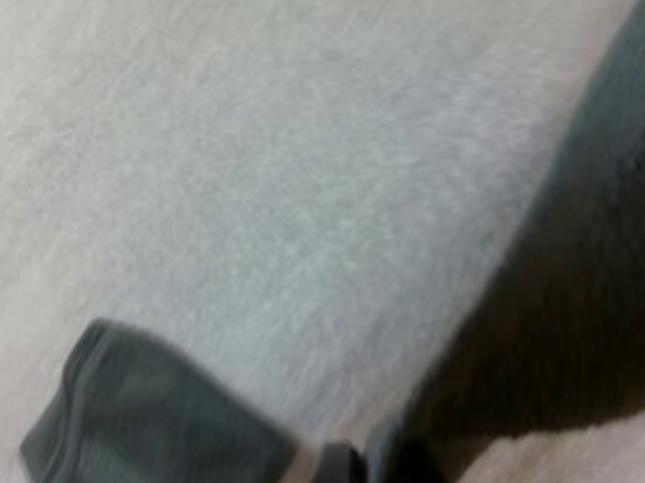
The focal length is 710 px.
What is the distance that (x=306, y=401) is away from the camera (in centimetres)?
42.7

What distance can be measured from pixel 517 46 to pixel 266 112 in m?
0.153

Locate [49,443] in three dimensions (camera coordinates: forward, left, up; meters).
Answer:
(0.477, 0.181, -0.134)

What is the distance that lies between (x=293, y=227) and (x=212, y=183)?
6.3 cm

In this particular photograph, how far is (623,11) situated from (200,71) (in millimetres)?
250

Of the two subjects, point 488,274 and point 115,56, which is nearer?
point 488,274

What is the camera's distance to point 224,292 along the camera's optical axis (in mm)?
451

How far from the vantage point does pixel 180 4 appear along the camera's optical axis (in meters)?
0.470

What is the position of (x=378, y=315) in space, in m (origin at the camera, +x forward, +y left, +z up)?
(0.413, -0.033, -0.043)

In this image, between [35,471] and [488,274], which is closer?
[488,274]

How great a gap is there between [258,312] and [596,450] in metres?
0.207

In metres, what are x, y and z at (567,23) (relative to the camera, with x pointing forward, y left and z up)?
(0.380, -0.129, 0.115)

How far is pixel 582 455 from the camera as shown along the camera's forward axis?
36.7cm

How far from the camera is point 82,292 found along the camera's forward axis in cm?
49.0

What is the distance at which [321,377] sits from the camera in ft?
1.392

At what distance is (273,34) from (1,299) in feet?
0.882

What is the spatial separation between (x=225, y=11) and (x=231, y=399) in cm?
24.3

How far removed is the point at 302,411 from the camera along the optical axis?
42.7 cm

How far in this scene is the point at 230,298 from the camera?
0.449 meters

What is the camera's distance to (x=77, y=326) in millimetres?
490
